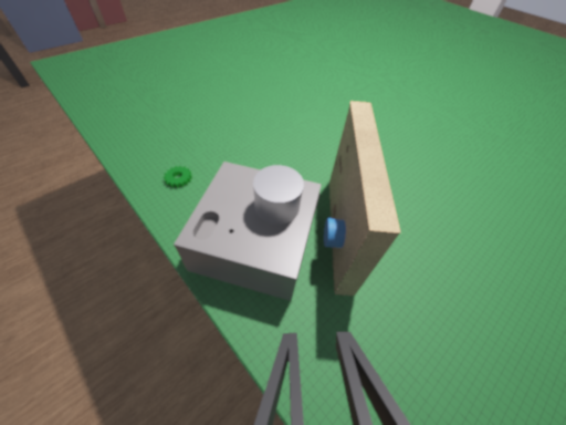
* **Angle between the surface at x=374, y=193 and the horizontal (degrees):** 0
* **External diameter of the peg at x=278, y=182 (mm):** 55
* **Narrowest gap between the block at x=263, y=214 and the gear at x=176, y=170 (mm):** 66
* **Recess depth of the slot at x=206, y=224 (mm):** 12
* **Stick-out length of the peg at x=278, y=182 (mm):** 41
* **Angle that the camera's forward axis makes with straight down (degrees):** 37
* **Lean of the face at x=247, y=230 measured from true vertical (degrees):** 90
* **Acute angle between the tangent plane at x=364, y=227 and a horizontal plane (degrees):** 89
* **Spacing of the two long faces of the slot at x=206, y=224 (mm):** 22
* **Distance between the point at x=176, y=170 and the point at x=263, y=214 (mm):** 207
